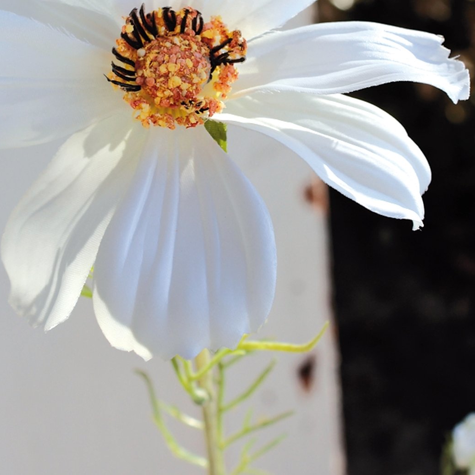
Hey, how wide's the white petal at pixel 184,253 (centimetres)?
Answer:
2.9
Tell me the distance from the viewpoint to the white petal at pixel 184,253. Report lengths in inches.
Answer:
5.7
